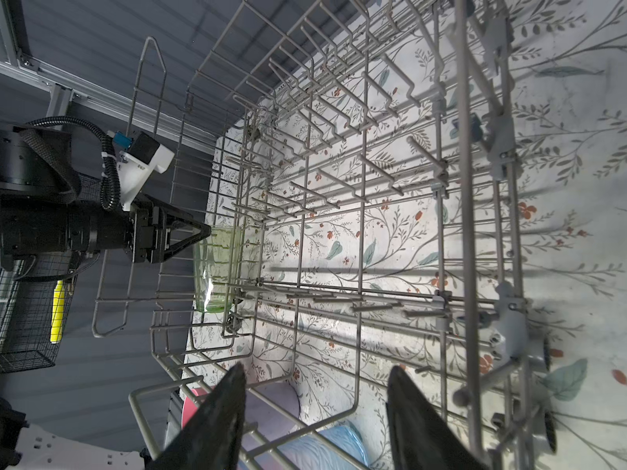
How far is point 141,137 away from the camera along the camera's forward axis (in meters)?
0.32

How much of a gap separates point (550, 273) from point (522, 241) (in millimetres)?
29

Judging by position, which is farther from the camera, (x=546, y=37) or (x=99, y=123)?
(x=99, y=123)

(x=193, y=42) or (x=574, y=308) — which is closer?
(x=574, y=308)

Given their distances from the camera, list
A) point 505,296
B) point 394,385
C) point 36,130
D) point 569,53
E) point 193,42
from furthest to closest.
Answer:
point 193,42 → point 36,130 → point 569,53 → point 505,296 → point 394,385

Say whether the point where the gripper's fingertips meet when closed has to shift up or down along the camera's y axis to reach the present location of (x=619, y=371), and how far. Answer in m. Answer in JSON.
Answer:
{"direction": "down", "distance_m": 0.032}

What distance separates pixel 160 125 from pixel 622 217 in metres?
0.96

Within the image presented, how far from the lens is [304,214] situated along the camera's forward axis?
433 millimetres

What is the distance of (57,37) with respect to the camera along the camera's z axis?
554mm

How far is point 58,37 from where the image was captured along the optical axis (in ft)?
1.82

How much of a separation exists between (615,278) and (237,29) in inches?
24.14

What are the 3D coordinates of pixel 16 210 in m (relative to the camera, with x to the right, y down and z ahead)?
(-0.287, -0.023, 0.259)

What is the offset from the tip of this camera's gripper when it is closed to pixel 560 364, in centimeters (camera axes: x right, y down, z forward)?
(17.5, 3.7, 9.1)

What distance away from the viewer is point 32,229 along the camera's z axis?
26.5cm

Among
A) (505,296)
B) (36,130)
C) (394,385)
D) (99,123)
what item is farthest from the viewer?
(99,123)

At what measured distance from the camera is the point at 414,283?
27.9 centimetres

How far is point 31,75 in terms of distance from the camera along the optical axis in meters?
0.62

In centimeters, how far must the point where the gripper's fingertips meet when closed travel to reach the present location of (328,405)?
28.9

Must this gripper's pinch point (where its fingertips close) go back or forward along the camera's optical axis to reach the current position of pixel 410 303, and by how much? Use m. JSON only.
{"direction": "forward", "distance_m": 0.141}

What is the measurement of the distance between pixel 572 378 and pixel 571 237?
0.305 ft

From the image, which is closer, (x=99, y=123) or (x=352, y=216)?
(x=352, y=216)

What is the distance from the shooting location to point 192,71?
60.9cm

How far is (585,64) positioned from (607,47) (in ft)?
0.04

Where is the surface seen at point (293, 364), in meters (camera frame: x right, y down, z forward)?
(-0.028, 0.166, 0.364)

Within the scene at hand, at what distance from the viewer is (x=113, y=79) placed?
65.9 centimetres

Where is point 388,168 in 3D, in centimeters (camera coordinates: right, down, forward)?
(9.4, -7.8, 32.5)

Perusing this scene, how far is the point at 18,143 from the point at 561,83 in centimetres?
47.2
